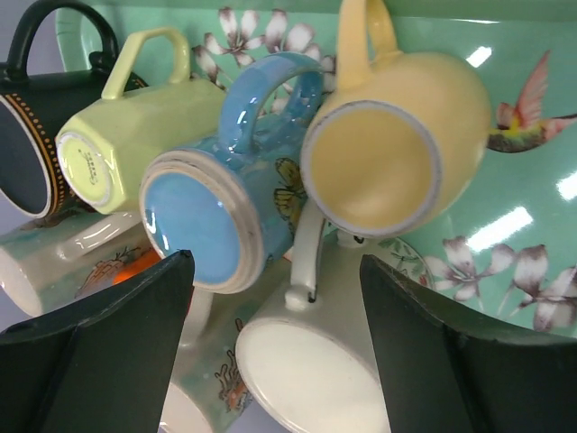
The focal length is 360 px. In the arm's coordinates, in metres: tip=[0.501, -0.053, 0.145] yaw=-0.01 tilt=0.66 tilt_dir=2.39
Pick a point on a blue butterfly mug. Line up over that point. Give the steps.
Blue butterfly mug: at (223, 196)
Going straight down, the gripper lands at: (322, 219)
Error right in the picture ≈ -0.032 m
Error up in the picture ≈ 0.020 m
Picture right, in the arm's axes = (cos(yaw), sin(yaw)) = (cos(-0.01), sin(-0.01)) = (1.000, -0.010)
Picture up, in the arm's axes = (-sin(yaw), cos(yaw)) = (0.010, 1.000)
Move = error right × picture right + error up × picture up = -0.032 × (1.000, -0.010) + 0.020 × (0.010, 1.000) = (-0.032, 0.020) m
New position = tip + move = (0.501, -0.053) + (-0.032, 0.020) = (0.469, -0.033) m
Distance to move = √((-0.032)² + 0.020²) = 0.038 m
Lined up before the move (within 0.02 m)? 0.038 ≥ 0.02, so no
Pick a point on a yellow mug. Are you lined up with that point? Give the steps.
Yellow mug: at (111, 140)
Going straight down, the gripper lands at: (322, 219)
Error right in the picture ≈ -0.118 m
Error up in the picture ≈ 0.034 m
Picture right, in the arm's axes = (cos(yaw), sin(yaw)) = (cos(-0.01), sin(-0.01)) = (1.000, -0.010)
Picture up, in the arm's axes = (-sin(yaw), cos(yaw)) = (0.010, 1.000)
Move = error right × picture right + error up × picture up = -0.118 × (1.000, -0.010) + 0.034 × (0.010, 1.000) = (-0.118, 0.035) m
New position = tip + move = (0.501, -0.053) + (-0.118, 0.035) = (0.383, -0.018) m
Distance to move = √((-0.118)² + 0.035²) = 0.123 m
Lined up (within 0.02 m)? 0.123 ≥ 0.02, so no
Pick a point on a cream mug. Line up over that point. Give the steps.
Cream mug: at (305, 355)
Going straight down, the gripper lands at: (322, 219)
Error right in the picture ≈ 0.007 m (as if seen from straight overhead; perspective puts the point's pixel left of the landing spot)
Error up in the picture ≈ -0.068 m
Picture right, in the arm's axes = (cos(yaw), sin(yaw)) = (cos(-0.01), sin(-0.01)) = (1.000, -0.010)
Picture up, in the arm's axes = (-sin(yaw), cos(yaw)) = (0.010, 1.000)
Move = error right × picture right + error up × picture up = 0.007 × (1.000, -0.010) + (-0.068) × (0.010, 1.000) = (0.006, -0.068) m
New position = tip + move = (0.501, -0.053) + (0.006, -0.068) = (0.507, -0.121) m
Distance to move = √(0.006² + (-0.068)²) = 0.068 m
Lined up before the move (within 0.02 m)? 0.068 ≥ 0.02, so no
